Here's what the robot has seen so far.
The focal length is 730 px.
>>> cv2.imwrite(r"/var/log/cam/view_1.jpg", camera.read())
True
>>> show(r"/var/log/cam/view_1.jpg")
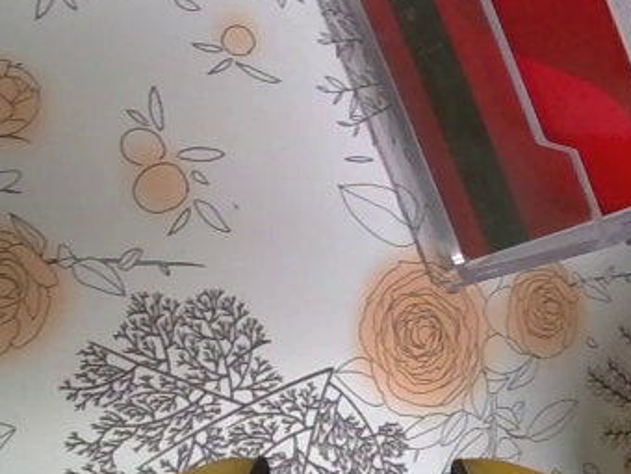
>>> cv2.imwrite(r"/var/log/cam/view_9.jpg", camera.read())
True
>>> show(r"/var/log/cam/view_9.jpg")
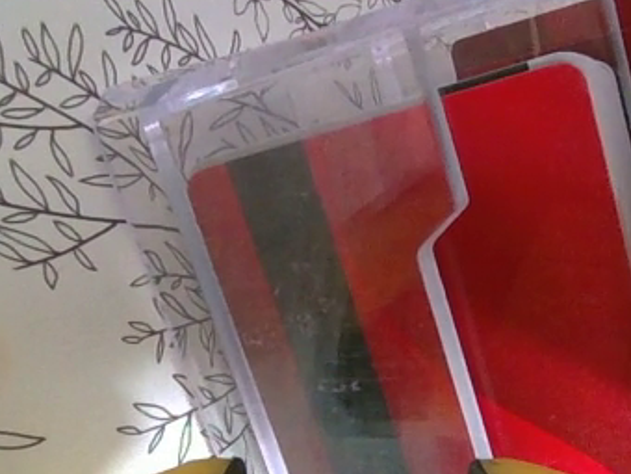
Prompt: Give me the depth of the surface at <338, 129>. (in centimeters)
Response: Approximately 9.2 centimeters

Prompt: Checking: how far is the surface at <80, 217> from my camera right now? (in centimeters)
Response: Approximately 10.1 centimeters

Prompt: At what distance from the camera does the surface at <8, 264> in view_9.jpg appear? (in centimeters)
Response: Approximately 9.5 centimeters

